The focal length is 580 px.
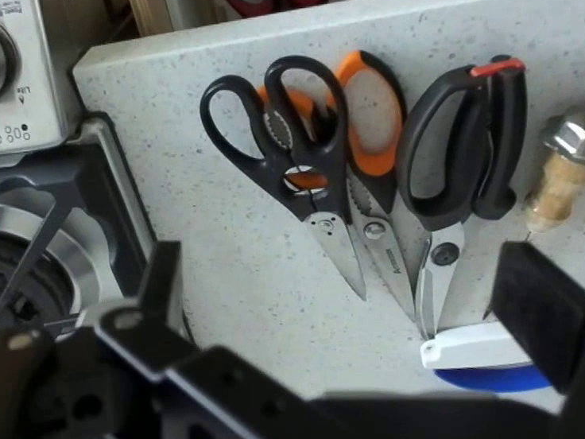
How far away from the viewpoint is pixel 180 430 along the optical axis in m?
0.096

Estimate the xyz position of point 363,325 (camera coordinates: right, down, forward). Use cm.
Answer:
(5.4, 8.3, 47.1)

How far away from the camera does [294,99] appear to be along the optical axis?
34.4 centimetres

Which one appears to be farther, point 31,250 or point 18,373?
point 31,250

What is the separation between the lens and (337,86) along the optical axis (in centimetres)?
31.6

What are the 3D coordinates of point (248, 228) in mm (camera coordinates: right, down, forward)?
(-32, 6, 419)

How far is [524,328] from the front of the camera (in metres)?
0.152

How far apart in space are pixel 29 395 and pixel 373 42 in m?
0.287

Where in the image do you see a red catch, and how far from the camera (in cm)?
[497, 67], 31.5 cm

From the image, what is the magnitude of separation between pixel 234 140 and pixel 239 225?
2.78 inches

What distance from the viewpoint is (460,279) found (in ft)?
1.430

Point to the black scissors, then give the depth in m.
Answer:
(295, 196), 0.373 m

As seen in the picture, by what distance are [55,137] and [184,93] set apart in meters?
0.084

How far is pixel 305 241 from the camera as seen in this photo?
1.388 ft

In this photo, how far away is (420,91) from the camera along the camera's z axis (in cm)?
35.0

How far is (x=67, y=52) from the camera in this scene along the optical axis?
34.9 centimetres

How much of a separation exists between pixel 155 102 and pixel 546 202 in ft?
0.799

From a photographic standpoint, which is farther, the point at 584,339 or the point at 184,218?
the point at 184,218

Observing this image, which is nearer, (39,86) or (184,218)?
(39,86)
